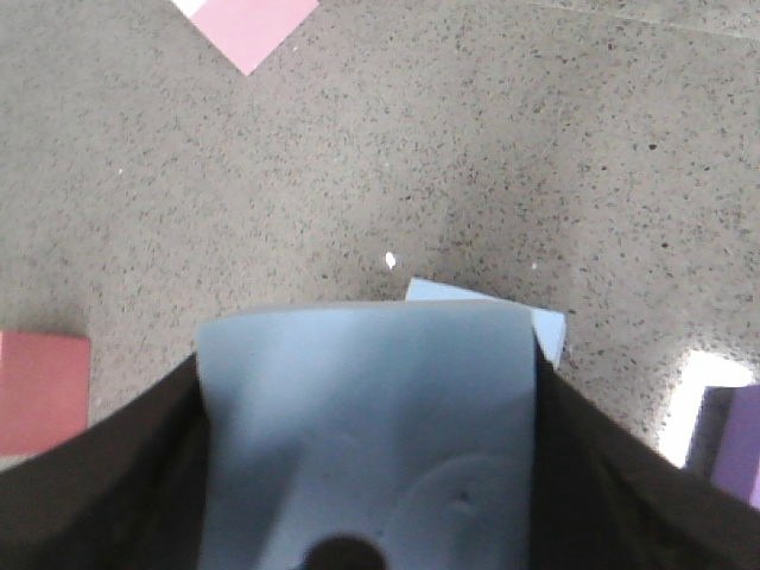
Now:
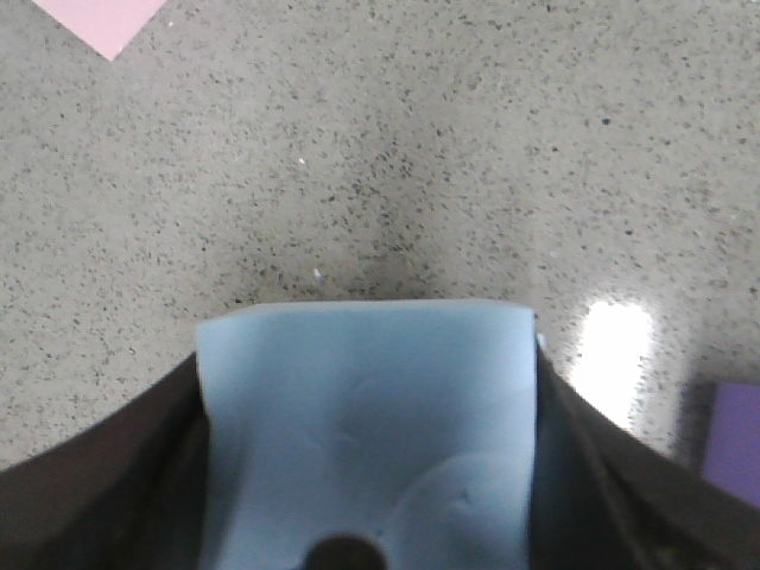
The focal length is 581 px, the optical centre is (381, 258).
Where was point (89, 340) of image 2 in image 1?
[207, 297]
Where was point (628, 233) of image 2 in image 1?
[664, 246]
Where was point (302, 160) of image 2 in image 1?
[387, 164]
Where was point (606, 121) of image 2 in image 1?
[652, 146]
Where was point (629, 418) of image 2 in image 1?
[649, 409]
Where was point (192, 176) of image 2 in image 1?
[299, 172]
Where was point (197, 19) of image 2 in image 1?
[316, 45]
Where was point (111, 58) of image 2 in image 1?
[246, 74]
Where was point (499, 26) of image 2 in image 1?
[565, 60]
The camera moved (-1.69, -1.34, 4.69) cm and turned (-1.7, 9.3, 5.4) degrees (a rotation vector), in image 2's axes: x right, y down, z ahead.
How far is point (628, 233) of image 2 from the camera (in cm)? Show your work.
In image 1: (664, 246)
Lens distortion: small
With the camera's turn undone = (664, 246) rotated by (1.7, -9.3, -5.4) degrees = (552, 209)
Disparity in x = 552 − 628 = -76 px
Pixels from centre = 552 − 381 = 171 px
Depth = (focal length × move right − pixels from centre × move ahead) ÷ disparity = (581 × (-1.69) − 171 × 4.69) ÷ (-76) = (-981.89 − 801.99) ÷ (-76) = -1783.88 ÷ (-76) = 23.5 cm
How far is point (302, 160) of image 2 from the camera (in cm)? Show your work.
In image 1: (387, 164)
Lens distortion: small
With the camera's turn undone = (387, 164) rotated by (1.7, -9.3, -5.4) degrees = (282, 149)
Disparity in x = 282 − 302 = -20 px
Pixels from centre = 282 − 381 = -99 px
Depth = (focal length × move right − pixels from centre × move ahead) ÷ disparity = (581 × (-1.69) − (-99) × 4.69) ÷ (-20) = (-981.89 − (-464.31)) ÷ (-20) = -517.58 ÷ (-20) = 25.9 cm
